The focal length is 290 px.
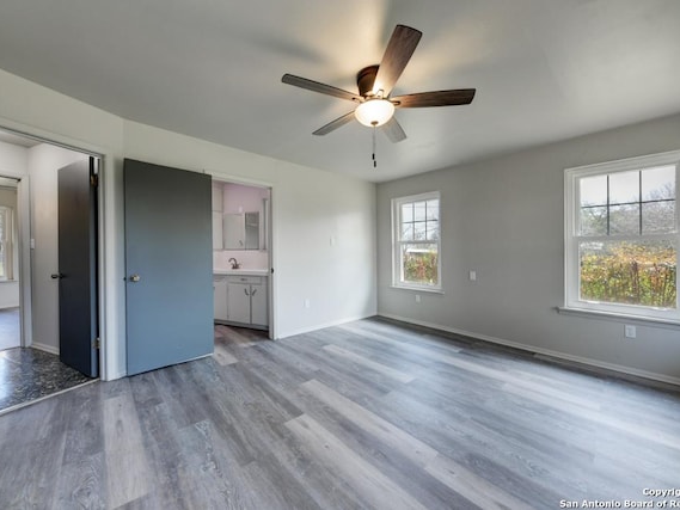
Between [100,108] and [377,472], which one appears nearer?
[377,472]

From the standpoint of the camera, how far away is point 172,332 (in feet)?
9.69

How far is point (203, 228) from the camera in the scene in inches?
124

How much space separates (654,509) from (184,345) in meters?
3.56

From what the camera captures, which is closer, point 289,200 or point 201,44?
point 201,44

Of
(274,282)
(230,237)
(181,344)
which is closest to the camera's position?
(181,344)

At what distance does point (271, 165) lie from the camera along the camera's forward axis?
3772mm

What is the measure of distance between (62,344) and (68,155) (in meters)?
2.01

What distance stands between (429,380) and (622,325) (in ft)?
6.61

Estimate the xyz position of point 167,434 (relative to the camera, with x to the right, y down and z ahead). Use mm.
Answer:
(-1140, 1187, 1894)

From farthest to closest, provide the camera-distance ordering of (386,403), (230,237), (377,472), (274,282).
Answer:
(230,237)
(274,282)
(386,403)
(377,472)

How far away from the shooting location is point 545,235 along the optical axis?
332 cm

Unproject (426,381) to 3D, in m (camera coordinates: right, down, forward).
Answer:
(0.79, 1.17, 2.64)

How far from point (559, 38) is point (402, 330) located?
353 cm

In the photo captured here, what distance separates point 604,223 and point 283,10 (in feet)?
11.6

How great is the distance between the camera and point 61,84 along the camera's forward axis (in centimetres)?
211

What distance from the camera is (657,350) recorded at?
2.66 meters

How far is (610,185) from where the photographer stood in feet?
9.72

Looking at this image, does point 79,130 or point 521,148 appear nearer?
point 79,130

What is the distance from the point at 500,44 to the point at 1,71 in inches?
129

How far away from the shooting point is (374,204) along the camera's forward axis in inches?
203

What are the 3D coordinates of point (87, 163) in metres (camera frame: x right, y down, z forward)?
(-2.35, -0.86, 2.67)

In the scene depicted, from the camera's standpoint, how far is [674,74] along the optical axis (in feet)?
6.52
